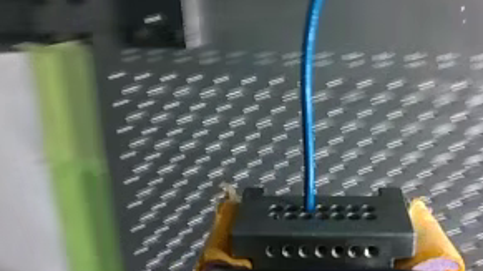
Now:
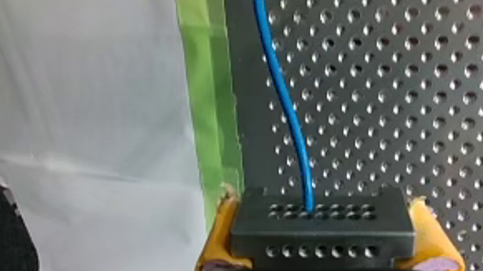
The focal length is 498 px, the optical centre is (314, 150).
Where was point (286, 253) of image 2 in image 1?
moved
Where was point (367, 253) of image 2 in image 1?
moved
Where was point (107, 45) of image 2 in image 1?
out of view
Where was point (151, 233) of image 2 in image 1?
out of view
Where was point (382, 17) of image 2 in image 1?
out of view
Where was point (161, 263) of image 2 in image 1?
out of view
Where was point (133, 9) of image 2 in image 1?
out of view
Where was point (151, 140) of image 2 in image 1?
out of view
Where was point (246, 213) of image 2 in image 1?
on the gripper
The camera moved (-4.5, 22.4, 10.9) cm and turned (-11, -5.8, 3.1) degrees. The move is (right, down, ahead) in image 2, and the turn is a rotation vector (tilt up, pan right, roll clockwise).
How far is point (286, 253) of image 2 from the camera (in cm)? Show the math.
In image 1: it moved, so can't triangulate
Depth ≈ 11.0 cm
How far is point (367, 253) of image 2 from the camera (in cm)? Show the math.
In image 1: it moved, so can't triangulate
Depth ≈ 11.2 cm
